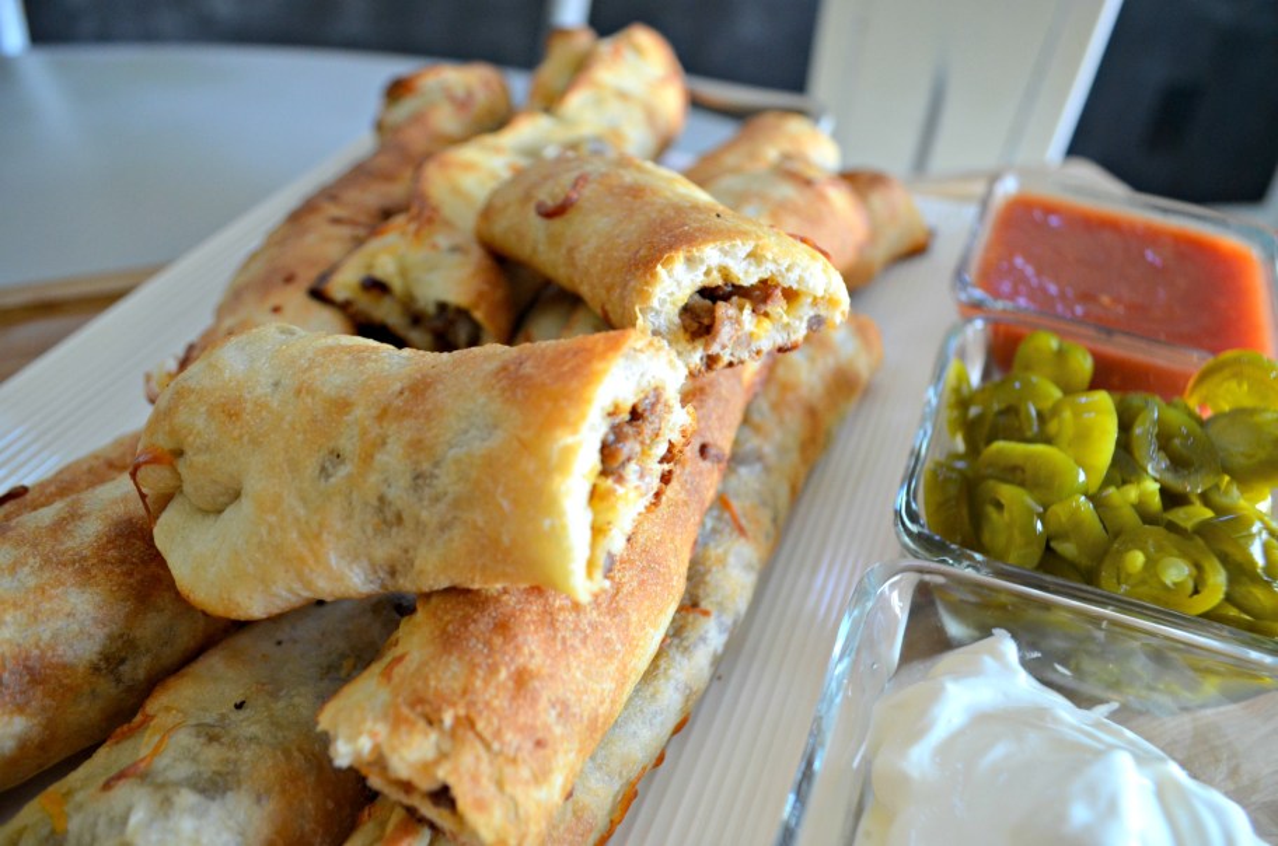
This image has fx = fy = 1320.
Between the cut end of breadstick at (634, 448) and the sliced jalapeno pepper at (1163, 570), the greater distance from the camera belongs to the sliced jalapeno pepper.
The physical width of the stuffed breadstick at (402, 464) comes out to 1.7 inches.
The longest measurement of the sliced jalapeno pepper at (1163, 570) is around 1.0 inches.
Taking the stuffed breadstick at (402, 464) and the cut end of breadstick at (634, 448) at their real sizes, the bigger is the stuffed breadstick.
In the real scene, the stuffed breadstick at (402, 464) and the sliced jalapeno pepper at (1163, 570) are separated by 5.9 inches, point to point.
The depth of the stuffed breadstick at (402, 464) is 9.0 inches.
